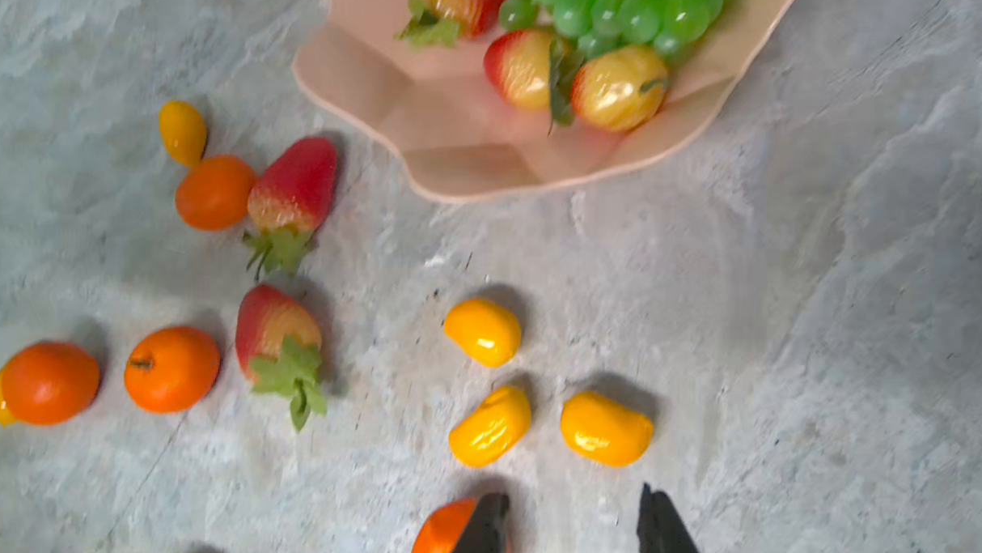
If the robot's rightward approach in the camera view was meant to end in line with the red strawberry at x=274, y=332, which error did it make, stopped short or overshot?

Overshot.

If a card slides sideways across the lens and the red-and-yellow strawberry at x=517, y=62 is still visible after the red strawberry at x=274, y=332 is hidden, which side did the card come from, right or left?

Left.

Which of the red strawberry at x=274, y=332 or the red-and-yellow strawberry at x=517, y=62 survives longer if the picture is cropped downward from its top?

The red strawberry.

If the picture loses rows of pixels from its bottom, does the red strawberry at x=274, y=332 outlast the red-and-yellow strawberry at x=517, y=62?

No.

